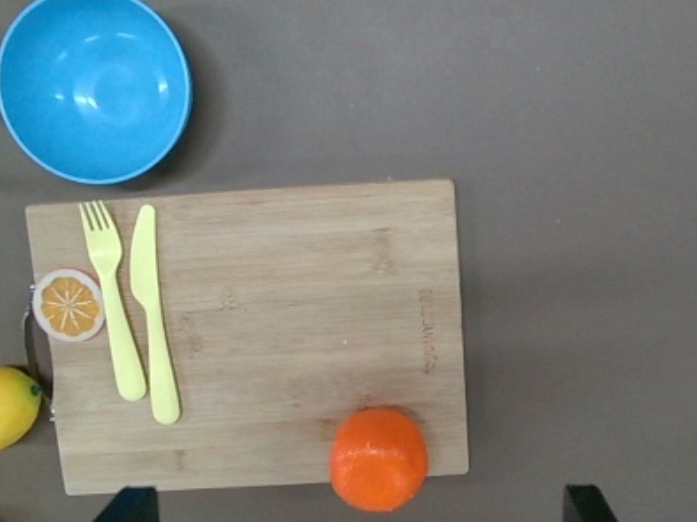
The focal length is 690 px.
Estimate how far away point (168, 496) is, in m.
0.568
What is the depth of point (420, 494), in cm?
57.0
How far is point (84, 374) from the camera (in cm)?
54.0
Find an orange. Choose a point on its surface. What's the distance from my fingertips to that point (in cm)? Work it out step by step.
Where the fingertips would meet: pixel (362, 500), depth ≈ 16.4 cm
Orange: pixel (377, 459), depth ≈ 48.7 cm
Ahead = object depth − fingertip depth = 48.7 − 16.4 = 32.3 cm
Right of the fingertips ≈ -0.9 cm
Down from the fingertips ≈ 9.3 cm
Straight-line distance = √(ahead² + right² + down²) = √(32.3² + (-0.9)² + 9.3²) = 33.6 cm
